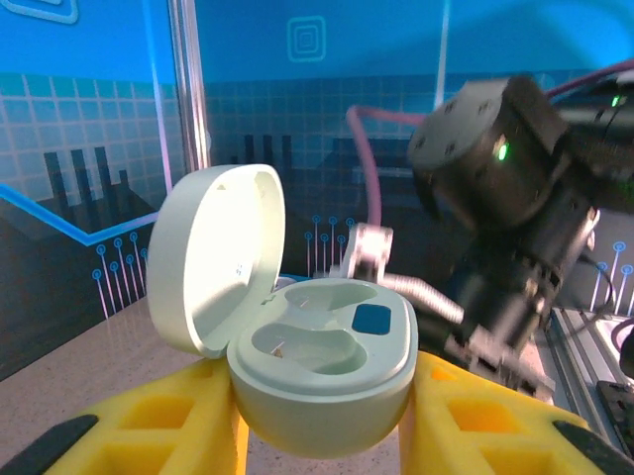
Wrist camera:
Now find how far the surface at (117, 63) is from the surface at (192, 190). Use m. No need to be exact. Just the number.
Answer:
0.72
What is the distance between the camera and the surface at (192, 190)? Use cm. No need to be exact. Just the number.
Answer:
7
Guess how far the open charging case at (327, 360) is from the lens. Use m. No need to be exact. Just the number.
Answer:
0.08
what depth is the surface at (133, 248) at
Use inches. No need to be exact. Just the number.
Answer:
29
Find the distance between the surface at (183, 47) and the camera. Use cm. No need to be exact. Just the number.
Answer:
76
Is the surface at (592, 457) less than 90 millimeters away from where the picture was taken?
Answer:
Yes
